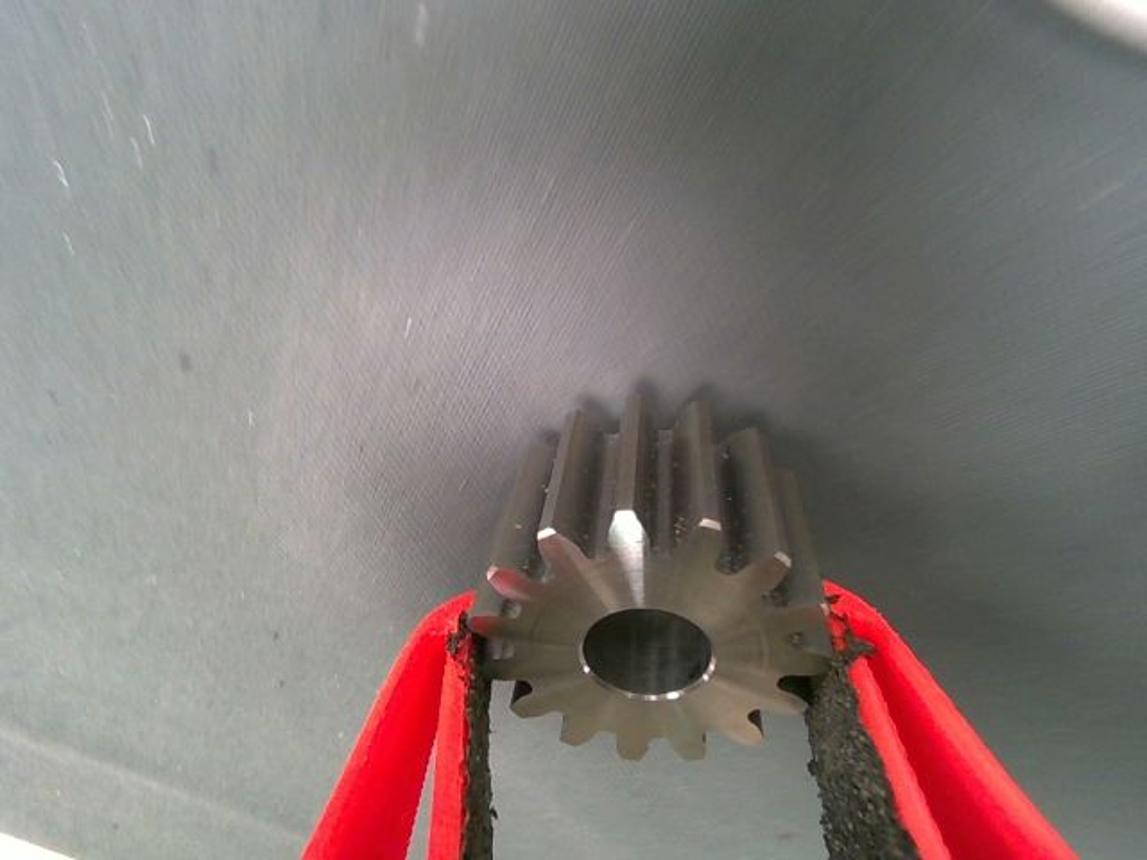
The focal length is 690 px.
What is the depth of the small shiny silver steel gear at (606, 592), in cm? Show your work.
Physical size ≈ 4.0 cm
Edge pixels: (472, 627), (808, 541)
Size in the image = √((808 - 472)² + (627 - 541)²) = 347 px
Distance = focal length × physical size / size in the image = 690 × 4.0 / 347 = 8.0 cm
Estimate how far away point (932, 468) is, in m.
0.095
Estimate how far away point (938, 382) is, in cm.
8.9
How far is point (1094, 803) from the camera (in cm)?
12.7
